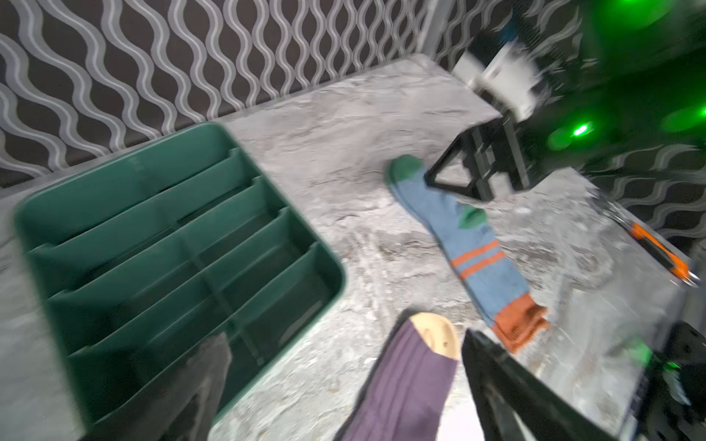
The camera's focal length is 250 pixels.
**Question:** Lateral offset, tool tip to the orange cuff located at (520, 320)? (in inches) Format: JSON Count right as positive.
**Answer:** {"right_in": 9.8}

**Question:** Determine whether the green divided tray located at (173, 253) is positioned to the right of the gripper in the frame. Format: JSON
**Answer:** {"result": false}

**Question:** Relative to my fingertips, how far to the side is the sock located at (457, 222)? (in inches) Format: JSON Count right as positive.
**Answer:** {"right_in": 7.6}

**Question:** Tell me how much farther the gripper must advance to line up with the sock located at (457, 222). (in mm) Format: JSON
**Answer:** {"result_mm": 304}

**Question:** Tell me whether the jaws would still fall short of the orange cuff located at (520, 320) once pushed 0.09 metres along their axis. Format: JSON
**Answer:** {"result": true}

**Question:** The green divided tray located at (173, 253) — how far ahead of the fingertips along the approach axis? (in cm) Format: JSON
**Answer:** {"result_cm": 18.9}

